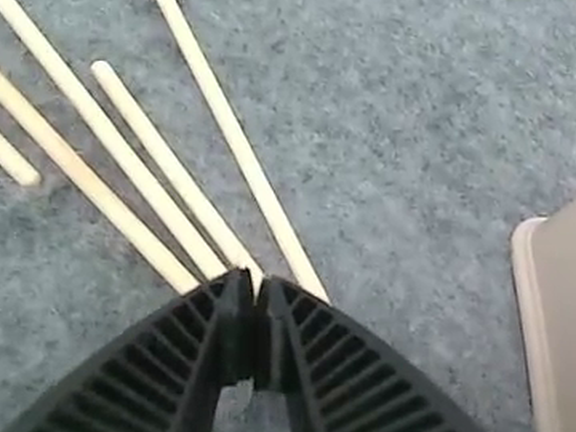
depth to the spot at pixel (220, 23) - 244 millimeters
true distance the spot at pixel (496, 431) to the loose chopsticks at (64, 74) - 162 millimeters
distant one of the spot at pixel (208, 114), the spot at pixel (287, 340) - the spot at pixel (208, 114)
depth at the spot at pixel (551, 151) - 284 millimeters
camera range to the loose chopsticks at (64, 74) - 206 millimeters
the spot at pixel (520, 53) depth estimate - 307 millimeters
